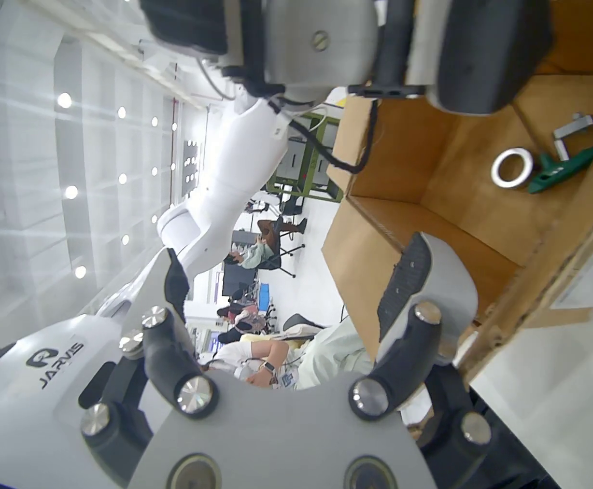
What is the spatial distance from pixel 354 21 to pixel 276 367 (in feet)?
3.96

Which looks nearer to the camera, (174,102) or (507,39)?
(507,39)

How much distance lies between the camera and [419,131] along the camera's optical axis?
1.255 ft

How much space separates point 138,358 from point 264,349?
1215mm

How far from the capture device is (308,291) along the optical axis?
287.8cm

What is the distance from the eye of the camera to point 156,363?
0.06 metres

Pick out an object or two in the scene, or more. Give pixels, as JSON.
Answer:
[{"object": "metal ring", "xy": [511, 168]}, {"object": "small metal bracket", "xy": [572, 127]}]

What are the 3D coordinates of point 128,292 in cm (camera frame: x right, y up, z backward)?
(-37.0, -10.6, -49.0)

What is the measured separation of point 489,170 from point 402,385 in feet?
1.24

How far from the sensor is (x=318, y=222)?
2.87 metres

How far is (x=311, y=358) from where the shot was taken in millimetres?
850

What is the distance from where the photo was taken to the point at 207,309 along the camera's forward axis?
5618mm

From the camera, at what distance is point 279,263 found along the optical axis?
354.7 cm

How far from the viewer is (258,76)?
0.11m

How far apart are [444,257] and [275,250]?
339.1cm

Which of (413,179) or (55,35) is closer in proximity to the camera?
(413,179)

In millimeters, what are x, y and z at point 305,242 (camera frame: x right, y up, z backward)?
(107, 29, -3290)

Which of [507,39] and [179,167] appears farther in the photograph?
[179,167]
